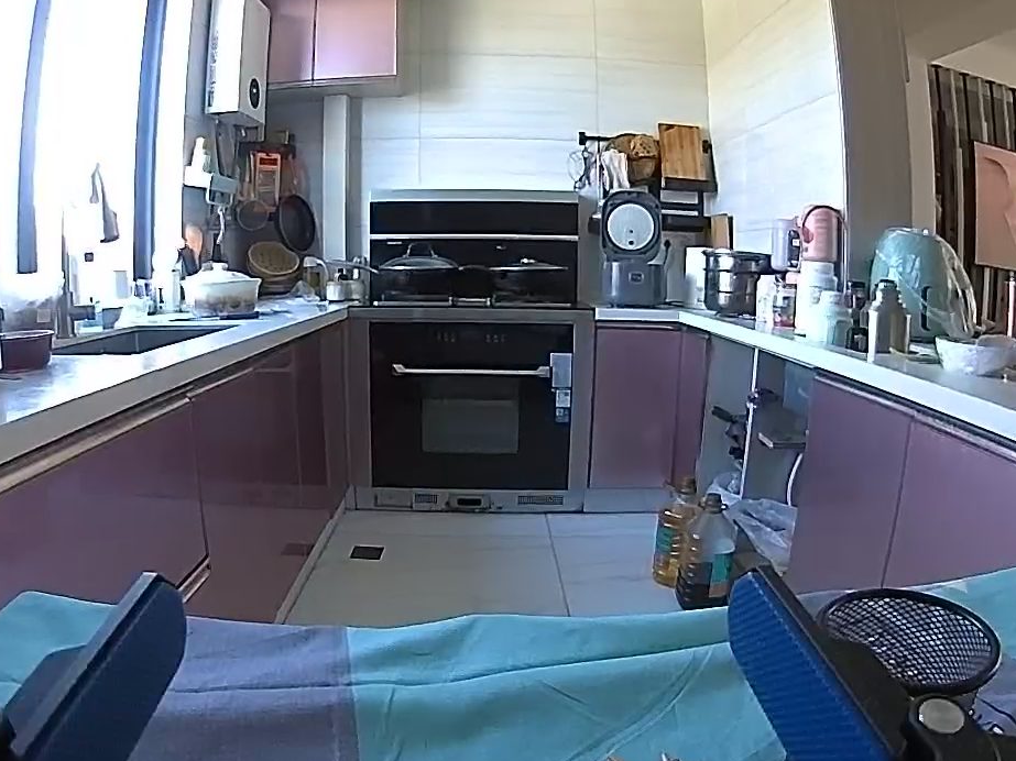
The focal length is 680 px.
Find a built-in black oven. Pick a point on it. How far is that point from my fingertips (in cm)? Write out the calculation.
Where the fingertips would meet: at (453, 562), depth ≈ 13.1 cm
Built-in black oven: at (469, 406), depth ≈ 245.3 cm
Forward = object depth - fingertip depth = 245.3 - 13.1 = 232.2 cm
Right of the fingertips ≈ 5.2 cm
Down from the fingertips ≈ 4.0 cm
Distance = √(forward² + right² + down²) = √(232.2² + 5.2² + 4.0²) = 232.3 cm
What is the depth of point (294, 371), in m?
1.818
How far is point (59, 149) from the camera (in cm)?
160.7
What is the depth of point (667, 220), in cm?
271.3
